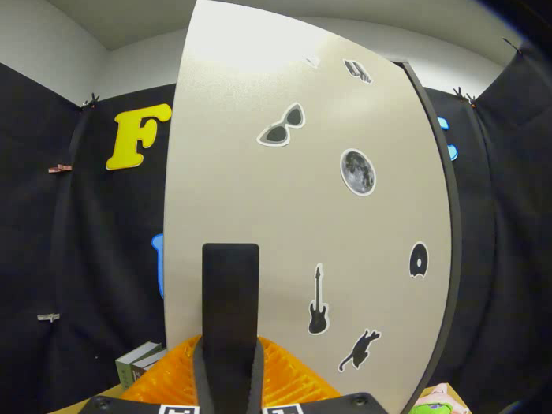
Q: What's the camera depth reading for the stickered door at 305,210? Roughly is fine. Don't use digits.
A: seven inches
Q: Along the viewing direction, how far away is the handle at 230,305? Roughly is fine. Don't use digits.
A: five inches
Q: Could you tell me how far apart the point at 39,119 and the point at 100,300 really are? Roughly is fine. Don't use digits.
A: thirty-six inches
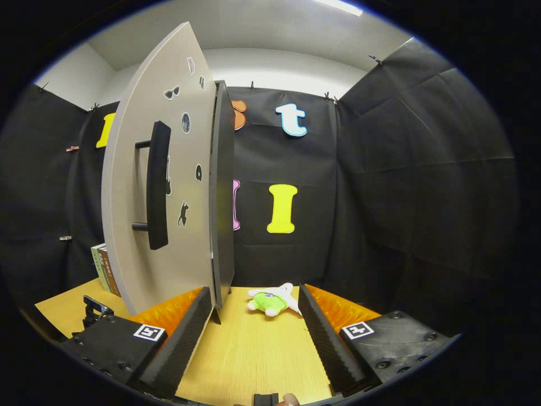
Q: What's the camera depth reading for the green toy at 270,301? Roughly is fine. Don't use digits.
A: twenty-four inches
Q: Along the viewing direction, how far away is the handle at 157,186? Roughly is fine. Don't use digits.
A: six inches
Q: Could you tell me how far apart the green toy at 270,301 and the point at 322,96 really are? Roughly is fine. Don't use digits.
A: fifty-six inches
